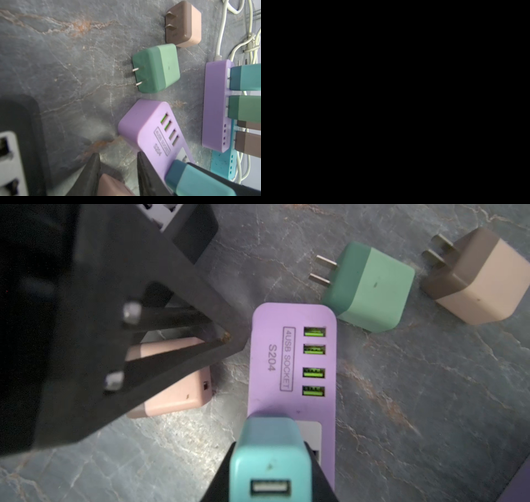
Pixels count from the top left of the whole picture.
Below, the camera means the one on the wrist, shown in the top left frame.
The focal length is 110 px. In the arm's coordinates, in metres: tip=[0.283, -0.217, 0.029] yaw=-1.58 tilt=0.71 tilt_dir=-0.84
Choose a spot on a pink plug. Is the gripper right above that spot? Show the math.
Pink plug: at (110, 186)
Where the gripper would land: (105, 150)
Gap right in the image ≈ -0.007 m (as if seen from straight overhead; perspective puts the point's pixel right of the landing spot)
Gap up in the image ≈ -0.015 m
Image right, in the arm's axes = (cos(yaw), sin(yaw)) = (cos(-1.58), sin(-1.58)) = (-0.009, -1.000)
Image up, in the arm's axes = (-sin(yaw), cos(yaw)) = (1.000, -0.009)
Move = gap right × image right + gap up × image up = -0.007 × (-0.009, -1.000) + (-0.015) × (1.000, -0.009) = (-0.015, 0.007) m
Goal = tip + move = (0.283, -0.217) + (-0.015, 0.007) = (0.268, -0.210) m
Length of the move = √((-0.015)² + 0.007²) = 0.017 m
Lined up (within 0.02 m)? 0.017 < 0.02, so yes
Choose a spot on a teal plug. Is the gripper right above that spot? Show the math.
Teal plug: at (195, 179)
Where the gripper would land: (105, 150)
Gap right in the image ≈ 0.058 m
Gap up in the image ≈ -0.017 m
Image right, in the arm's axes = (cos(yaw), sin(yaw)) = (cos(-1.58), sin(-1.58)) = (-0.009, -1.000)
Image up, in the arm's axes = (-sin(yaw), cos(yaw)) = (1.000, -0.009)
Move = gap right × image right + gap up × image up = 0.058 × (-0.009, -1.000) + (-0.017) × (1.000, -0.009) = (-0.018, -0.058) m
Goal = tip + move = (0.283, -0.217) + (-0.018, -0.058) = (0.265, -0.275) m
Length of the move = √((-0.018)² + (-0.058)²) = 0.061 m
Lined up (within 0.02 m)? 0.061 ≥ 0.02, so no
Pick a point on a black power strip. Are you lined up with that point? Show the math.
Black power strip: at (0, 144)
Where the gripper would land: (105, 150)
Gap right in the image ≈ -0.066 m
Gap up in the image ≈ 0.032 m
Image right, in the arm's axes = (cos(yaw), sin(yaw)) = (cos(-1.58), sin(-1.58)) = (-0.009, -1.000)
Image up, in the arm's axes = (-sin(yaw), cos(yaw)) = (1.000, -0.009)
Move = gap right × image right + gap up × image up = -0.066 × (-0.009, -1.000) + 0.032 × (1.000, -0.009) = (0.033, 0.066) m
Goal = tip + move = (0.283, -0.217) + (0.033, 0.066) = (0.316, -0.151) m
Length of the move = √(0.033² + 0.066²) = 0.074 m
Lined up (within 0.02 m)? 0.074 ≥ 0.02, so no
